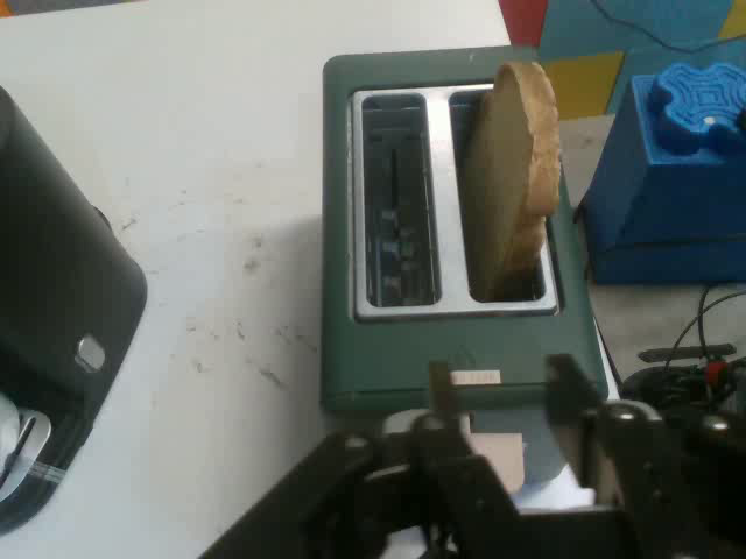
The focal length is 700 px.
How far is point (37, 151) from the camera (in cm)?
35.9
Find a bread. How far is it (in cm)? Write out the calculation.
Pixel: (513, 176)
Endpoints: (507, 277), (517, 60)
Span in the image = sqrt((517 - 507)**2 + (277 - 60)**2) = 217 px
True span ~ 10.3 cm
Depth = focal length * true span / span in the image = 700 * 10.3 / 217 = 33.2 cm
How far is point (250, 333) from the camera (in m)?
0.490
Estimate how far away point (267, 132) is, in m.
0.579
